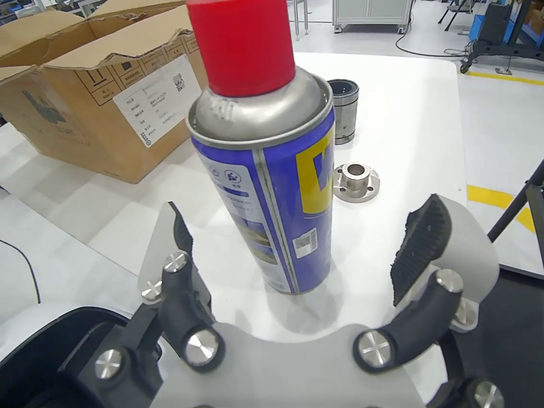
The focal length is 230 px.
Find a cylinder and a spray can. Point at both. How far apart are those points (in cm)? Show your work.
Cylinder: at (344, 109), depth ~ 27.9 cm
Spray can: at (268, 172), depth ~ 8.9 cm
Gap in the image plane ~ 11.3 cm
Depth gap = 27.9 - 8.9 = 19.0 cm
Distance = sqrt(gap in the image plane**2 + depth gap**2) = sqrt(11.3**2 + 19.0**2) = 22.1 cm
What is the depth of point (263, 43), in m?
0.07
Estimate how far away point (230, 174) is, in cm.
9.1
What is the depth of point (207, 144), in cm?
8.5
